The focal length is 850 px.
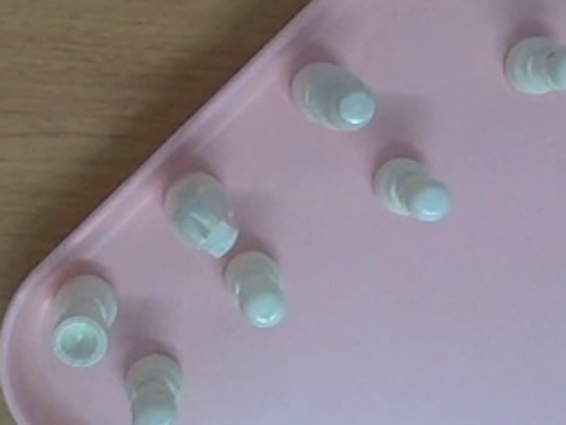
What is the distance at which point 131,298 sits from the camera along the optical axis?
0.773 feet

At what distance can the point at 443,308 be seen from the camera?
25.3 centimetres

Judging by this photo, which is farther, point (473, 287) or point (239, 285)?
point (473, 287)

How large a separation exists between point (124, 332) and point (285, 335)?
4.5 cm

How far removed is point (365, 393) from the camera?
10.01 inches

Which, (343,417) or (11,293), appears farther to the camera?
(343,417)

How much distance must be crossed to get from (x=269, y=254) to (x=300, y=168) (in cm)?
2.6

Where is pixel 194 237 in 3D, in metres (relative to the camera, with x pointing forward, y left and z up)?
(0.200, 0.021, -0.006)

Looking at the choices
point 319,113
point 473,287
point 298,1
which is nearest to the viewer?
point 319,113

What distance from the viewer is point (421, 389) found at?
0.844ft

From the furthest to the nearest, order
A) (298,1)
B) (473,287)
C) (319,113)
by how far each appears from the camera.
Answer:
(473,287)
(298,1)
(319,113)

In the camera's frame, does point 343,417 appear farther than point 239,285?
Yes

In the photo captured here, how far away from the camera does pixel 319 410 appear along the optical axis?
0.253 meters

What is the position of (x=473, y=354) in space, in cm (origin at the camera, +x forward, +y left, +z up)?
(25.8, -5.6, -4.2)

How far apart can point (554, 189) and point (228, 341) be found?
0.104 m

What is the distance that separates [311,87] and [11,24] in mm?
81

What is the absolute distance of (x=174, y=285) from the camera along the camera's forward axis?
0.779 ft

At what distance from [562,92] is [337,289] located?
0.086m

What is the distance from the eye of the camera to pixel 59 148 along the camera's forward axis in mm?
227

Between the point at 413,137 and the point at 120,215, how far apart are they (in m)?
0.084

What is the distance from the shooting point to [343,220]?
24.2 centimetres

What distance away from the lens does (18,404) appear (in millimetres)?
226

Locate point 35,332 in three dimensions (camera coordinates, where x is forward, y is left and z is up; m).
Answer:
(0.231, 0.067, -0.033)
